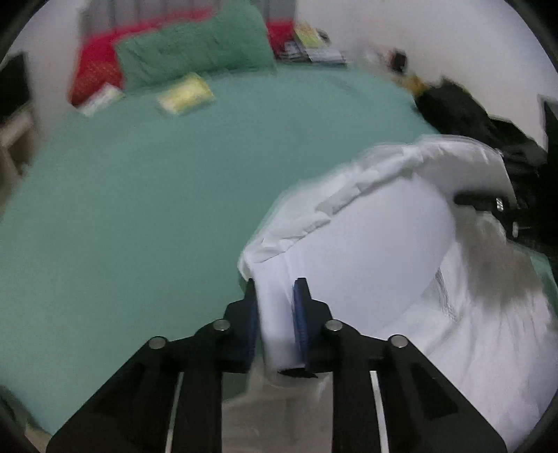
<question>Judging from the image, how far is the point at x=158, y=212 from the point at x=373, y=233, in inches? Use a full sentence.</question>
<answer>Measured point to point, the point at x=158, y=212 and the point at x=373, y=233 are 8 inches apart.</answer>
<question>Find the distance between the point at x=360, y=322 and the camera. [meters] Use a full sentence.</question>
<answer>Along the camera's viewing axis, the point at x=360, y=322 is 0.13 meters out.</answer>
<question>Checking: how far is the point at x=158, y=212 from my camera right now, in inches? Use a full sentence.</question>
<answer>The camera sees the point at x=158, y=212 at a depth of 8 inches.</answer>
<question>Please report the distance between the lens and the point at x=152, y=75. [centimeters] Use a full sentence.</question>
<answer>The range from the camera to the point at x=152, y=75 is 55 centimeters.</answer>
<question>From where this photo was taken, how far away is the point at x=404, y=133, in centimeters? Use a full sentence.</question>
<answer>The depth of the point at x=404, y=133 is 35 centimeters.</answer>
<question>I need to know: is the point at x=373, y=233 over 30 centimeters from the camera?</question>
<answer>nope</answer>
